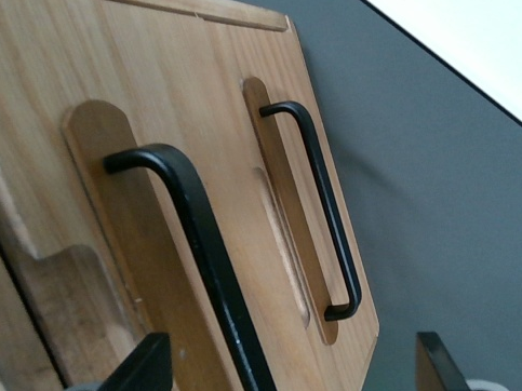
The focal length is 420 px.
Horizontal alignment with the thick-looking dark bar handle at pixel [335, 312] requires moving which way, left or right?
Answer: right
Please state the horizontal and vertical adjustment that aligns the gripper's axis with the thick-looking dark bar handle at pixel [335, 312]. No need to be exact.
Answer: right by 2cm, then down by 6cm
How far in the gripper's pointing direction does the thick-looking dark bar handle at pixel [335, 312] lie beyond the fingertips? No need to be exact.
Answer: ~16cm
